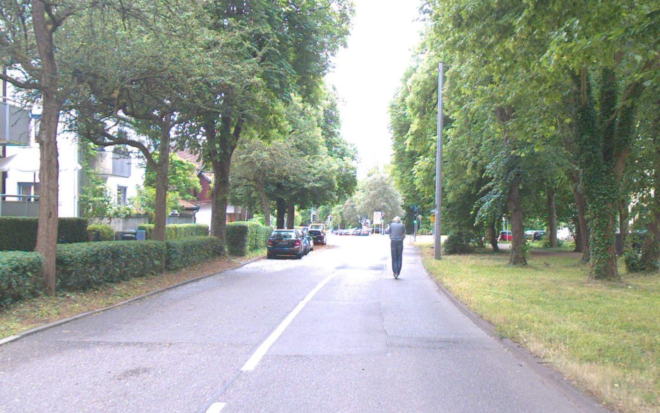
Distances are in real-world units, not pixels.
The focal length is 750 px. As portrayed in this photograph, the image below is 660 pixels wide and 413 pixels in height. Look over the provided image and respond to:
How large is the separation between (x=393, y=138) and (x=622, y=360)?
151 ft

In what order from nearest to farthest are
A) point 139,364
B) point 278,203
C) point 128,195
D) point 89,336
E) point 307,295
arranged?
point 139,364
point 89,336
point 307,295
point 128,195
point 278,203

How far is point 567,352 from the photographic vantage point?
29.0 feet

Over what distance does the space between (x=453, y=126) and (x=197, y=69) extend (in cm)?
2462

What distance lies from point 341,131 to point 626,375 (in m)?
62.7

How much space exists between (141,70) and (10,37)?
354 cm

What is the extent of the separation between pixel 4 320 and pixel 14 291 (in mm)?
941

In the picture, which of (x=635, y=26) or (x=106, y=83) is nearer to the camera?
(x=635, y=26)

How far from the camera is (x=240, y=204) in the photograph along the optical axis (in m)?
61.5

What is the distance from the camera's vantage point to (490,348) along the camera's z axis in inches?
391

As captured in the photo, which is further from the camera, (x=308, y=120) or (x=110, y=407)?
(x=308, y=120)

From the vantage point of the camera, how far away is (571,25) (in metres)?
7.47

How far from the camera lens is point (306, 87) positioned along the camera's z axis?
3515 centimetres

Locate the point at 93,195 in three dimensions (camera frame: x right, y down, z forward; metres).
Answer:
(-11.31, -0.49, 36.36)

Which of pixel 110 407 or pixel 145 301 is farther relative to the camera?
pixel 145 301

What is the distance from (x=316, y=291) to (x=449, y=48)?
28.4ft

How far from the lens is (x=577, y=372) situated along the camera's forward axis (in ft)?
23.8

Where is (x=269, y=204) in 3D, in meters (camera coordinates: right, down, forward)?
(-4.52, -0.13, 56.21)

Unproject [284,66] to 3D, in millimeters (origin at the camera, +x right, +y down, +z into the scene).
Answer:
(-1796, -5256, 29814)

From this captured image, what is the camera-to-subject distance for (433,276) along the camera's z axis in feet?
81.6

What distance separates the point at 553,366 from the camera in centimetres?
804

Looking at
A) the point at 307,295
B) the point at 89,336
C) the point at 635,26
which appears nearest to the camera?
the point at 635,26

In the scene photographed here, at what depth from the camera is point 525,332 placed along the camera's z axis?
33.8ft
